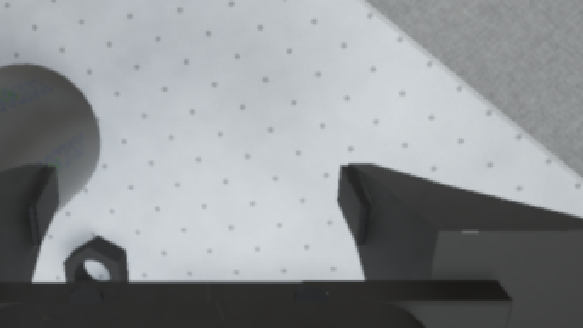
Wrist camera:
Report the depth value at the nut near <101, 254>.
I'd say 25.0 centimetres.
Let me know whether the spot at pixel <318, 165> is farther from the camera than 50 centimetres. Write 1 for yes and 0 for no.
0
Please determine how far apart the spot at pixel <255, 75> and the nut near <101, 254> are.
My estimate is 10.3 centimetres.
